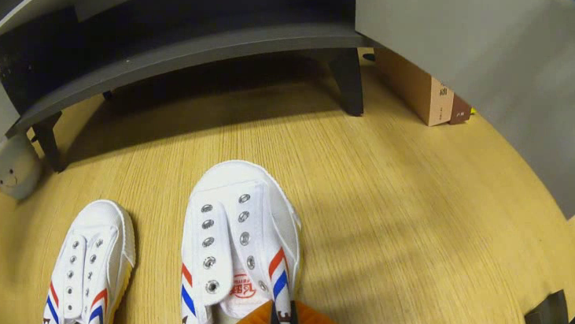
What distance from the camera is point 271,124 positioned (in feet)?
1.008

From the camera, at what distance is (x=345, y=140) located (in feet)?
0.917

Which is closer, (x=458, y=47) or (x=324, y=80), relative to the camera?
(x=458, y=47)

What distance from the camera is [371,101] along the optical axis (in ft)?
1.123

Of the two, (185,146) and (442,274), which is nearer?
(442,274)

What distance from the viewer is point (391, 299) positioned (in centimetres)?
14.9

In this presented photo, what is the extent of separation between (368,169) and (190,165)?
0.620 ft

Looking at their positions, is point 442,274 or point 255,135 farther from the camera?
point 255,135

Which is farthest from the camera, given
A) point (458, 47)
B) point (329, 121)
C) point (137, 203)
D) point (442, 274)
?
point (329, 121)

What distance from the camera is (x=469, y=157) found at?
0.837 ft

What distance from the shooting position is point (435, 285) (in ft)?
0.497

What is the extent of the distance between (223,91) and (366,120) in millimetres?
227

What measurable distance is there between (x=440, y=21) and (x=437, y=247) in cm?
19.8

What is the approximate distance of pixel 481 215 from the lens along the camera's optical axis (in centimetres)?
19.4

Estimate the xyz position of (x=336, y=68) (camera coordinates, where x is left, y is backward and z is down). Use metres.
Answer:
(-0.060, -0.286, -0.130)

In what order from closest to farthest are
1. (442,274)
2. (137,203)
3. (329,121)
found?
(442,274), (137,203), (329,121)

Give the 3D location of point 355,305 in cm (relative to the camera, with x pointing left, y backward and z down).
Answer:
(-5.1, -14.9, 11.5)

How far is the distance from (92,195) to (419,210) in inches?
14.32

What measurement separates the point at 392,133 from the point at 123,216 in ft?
1.007

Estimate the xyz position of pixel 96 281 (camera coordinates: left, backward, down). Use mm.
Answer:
(147, -128, 98)

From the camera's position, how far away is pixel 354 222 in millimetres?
202

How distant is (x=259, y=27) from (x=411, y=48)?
0.619 feet

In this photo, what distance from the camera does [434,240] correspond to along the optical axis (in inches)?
7.17
